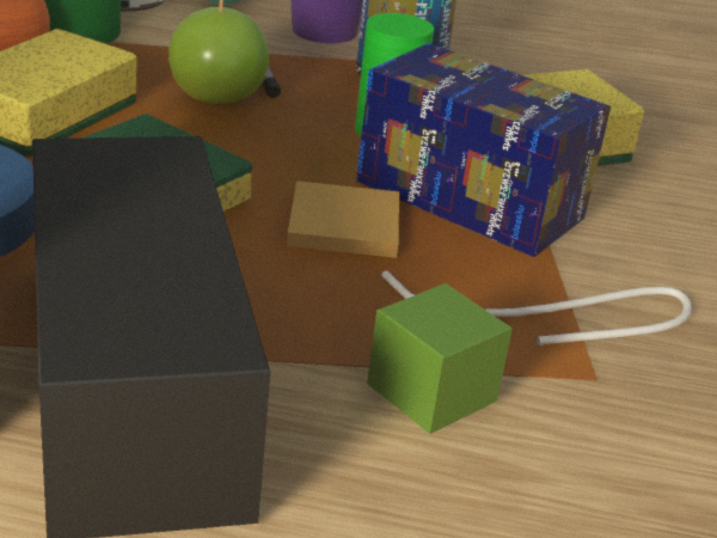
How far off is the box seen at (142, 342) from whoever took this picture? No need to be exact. It's roughly 17 inches from the lens.
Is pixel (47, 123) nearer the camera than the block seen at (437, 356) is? no
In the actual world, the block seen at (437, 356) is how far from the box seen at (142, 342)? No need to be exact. Somewhere around 5 inches.
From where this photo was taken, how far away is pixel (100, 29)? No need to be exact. Around 34 inches.
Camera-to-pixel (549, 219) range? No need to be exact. Somewhere near 26 inches.
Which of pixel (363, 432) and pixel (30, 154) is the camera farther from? Pixel (30, 154) is farther.
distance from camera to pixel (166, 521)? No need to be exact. Approximately 18 inches.
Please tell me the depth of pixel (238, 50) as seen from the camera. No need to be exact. Roughly 30 inches.
